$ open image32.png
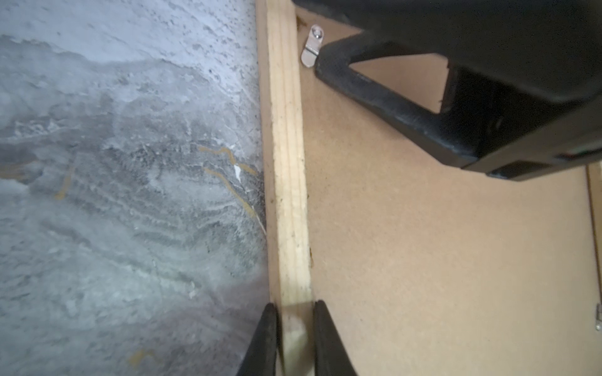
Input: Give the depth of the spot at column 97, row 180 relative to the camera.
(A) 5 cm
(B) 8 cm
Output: B
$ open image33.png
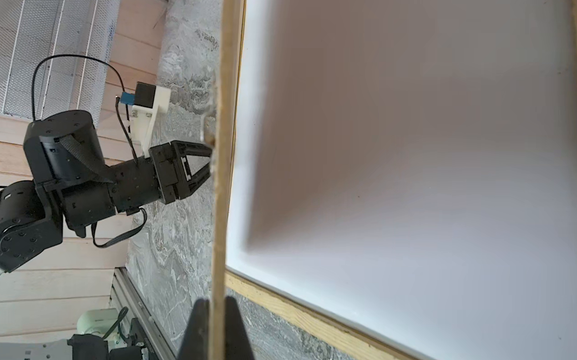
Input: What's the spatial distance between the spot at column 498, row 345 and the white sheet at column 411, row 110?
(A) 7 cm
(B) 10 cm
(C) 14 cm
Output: C
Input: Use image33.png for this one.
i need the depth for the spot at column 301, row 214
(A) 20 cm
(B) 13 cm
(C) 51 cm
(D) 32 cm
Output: D
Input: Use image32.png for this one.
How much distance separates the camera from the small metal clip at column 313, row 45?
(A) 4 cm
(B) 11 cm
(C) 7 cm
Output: B
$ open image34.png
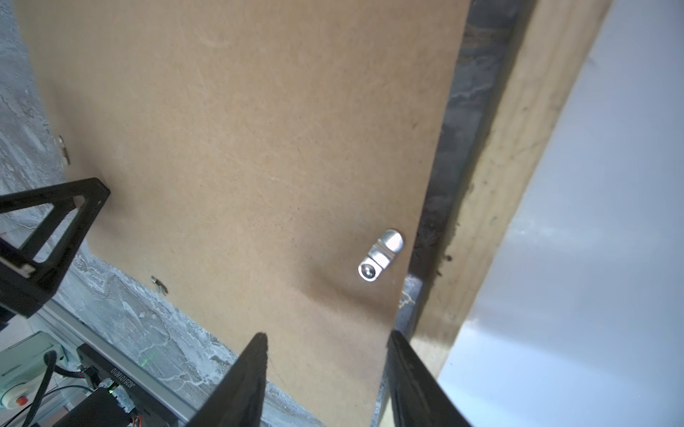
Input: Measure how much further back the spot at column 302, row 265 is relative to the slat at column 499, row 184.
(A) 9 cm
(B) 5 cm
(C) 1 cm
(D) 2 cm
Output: B
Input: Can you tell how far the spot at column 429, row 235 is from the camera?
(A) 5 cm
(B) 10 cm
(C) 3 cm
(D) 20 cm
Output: B
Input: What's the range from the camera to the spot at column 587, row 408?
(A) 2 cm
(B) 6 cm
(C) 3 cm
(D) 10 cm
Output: D
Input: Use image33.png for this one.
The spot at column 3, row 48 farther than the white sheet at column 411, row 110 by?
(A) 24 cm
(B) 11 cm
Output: A
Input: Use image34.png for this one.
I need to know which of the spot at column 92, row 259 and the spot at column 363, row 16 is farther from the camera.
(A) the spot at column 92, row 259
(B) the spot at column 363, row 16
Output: A
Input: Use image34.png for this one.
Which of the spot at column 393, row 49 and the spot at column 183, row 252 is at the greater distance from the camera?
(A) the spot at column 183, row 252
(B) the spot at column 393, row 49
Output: A
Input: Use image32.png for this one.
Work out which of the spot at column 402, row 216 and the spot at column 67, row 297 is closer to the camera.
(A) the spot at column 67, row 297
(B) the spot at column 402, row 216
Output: A
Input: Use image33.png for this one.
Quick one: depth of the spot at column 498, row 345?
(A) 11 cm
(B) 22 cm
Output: B
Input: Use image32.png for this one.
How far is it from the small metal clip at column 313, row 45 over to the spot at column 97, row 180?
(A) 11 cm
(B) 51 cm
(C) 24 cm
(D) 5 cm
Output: A
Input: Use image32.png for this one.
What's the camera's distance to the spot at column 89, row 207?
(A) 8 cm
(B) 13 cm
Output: A
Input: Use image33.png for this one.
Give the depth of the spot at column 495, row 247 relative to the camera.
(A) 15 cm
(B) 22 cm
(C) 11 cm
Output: B
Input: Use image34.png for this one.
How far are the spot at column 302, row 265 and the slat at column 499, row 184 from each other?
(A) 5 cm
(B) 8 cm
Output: B
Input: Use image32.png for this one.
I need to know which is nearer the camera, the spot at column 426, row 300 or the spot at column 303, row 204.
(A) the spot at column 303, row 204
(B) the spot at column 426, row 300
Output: A
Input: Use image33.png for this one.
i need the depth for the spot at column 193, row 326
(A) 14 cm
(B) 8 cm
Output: B
